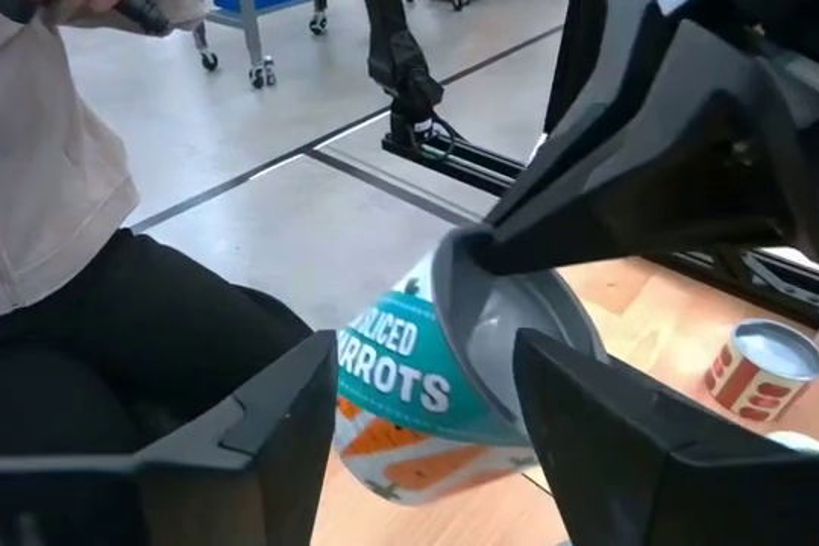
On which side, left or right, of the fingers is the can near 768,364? right
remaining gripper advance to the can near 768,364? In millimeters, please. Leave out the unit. 235
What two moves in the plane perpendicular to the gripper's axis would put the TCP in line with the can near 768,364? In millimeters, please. 291 right, 148 down
